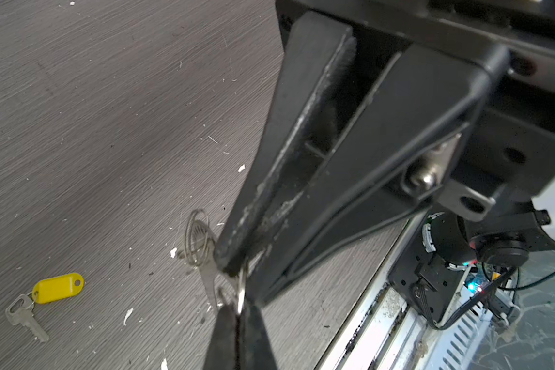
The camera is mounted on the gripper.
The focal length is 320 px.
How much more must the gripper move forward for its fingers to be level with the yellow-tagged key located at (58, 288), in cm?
about 18.4 cm
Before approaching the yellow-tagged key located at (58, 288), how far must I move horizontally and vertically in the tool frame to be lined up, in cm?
left by 18.6 cm / down by 19.7 cm
